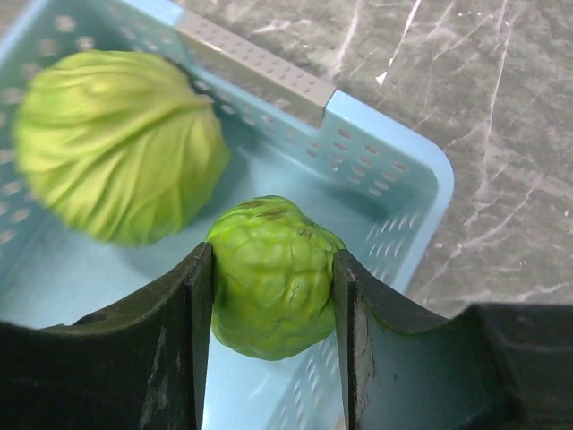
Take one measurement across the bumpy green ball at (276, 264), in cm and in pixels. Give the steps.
Actual size ≈ 7.2 cm
Edges: (271, 195), (283, 359)
Size in pixels = √((283 - 271)² + (359 - 195)²) = 164 px
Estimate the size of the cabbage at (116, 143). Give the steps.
Actual size ≈ 9.0 cm
Edges: (57, 215), (179, 69)
Size in pixels = √((179 - 57)² + (215 - 69)²) = 190 px
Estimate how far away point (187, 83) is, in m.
0.178
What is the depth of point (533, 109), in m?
0.238
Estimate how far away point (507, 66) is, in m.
0.242
